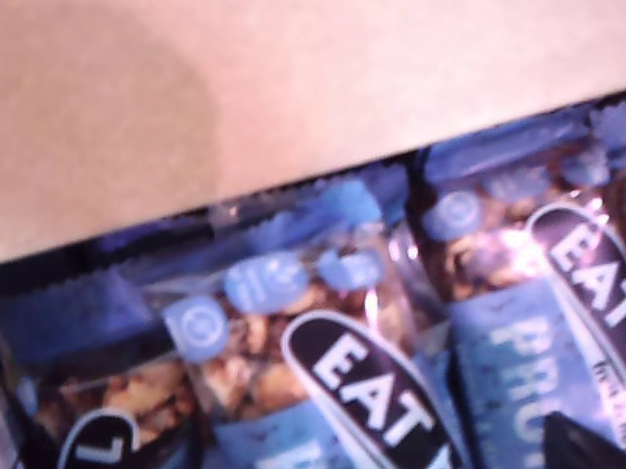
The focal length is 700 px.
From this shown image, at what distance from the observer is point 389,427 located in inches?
4.50

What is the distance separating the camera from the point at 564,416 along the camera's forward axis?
0.404 feet

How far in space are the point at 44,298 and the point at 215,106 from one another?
0.07 metres

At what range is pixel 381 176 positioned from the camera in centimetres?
13.4

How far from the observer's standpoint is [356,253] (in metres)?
0.11

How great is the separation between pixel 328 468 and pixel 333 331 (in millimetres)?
23

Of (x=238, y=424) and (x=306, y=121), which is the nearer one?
(x=306, y=121)

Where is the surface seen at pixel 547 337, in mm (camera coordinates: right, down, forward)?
(45, 20, 132)

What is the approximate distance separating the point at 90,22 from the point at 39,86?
1.0 cm

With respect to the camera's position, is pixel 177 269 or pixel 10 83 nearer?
pixel 10 83

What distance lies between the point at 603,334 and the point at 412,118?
2.57 inches

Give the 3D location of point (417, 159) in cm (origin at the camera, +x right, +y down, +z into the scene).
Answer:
(2.0, -1.4, 13.4)

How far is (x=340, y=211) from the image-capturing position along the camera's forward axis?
0.12m

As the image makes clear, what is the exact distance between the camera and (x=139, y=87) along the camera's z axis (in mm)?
89

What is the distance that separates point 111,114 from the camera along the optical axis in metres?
0.09

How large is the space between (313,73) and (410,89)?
13mm

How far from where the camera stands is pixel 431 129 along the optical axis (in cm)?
9.7

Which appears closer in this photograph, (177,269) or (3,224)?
(3,224)

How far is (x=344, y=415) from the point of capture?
114mm

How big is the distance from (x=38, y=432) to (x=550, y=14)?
0.369 feet

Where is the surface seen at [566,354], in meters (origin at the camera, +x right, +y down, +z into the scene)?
(0.049, 0.023, 0.132)
